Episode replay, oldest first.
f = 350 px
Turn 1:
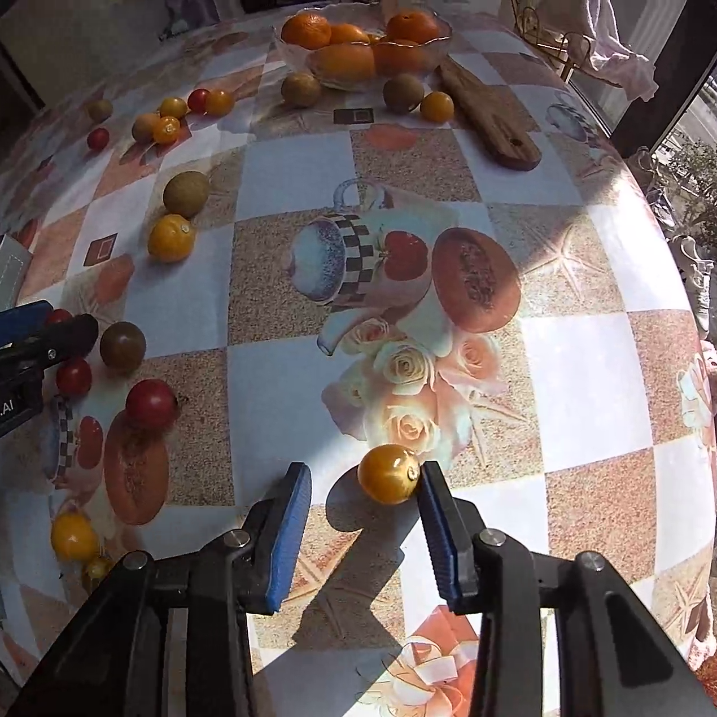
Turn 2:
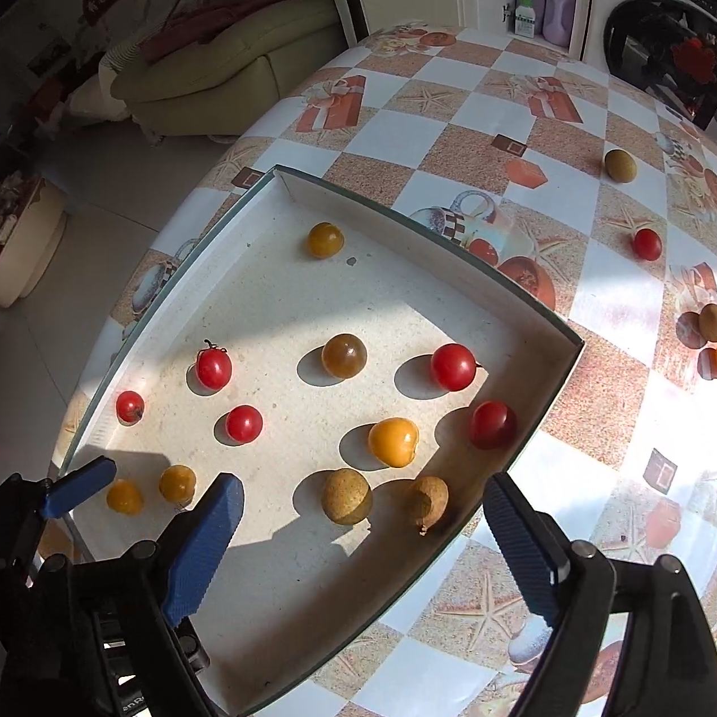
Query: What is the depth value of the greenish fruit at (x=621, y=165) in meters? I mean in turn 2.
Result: Approximately 0.163 m.
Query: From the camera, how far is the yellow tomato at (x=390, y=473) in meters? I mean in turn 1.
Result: About 0.111 m from the camera.
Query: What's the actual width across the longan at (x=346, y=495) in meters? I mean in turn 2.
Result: 0.023 m wide.
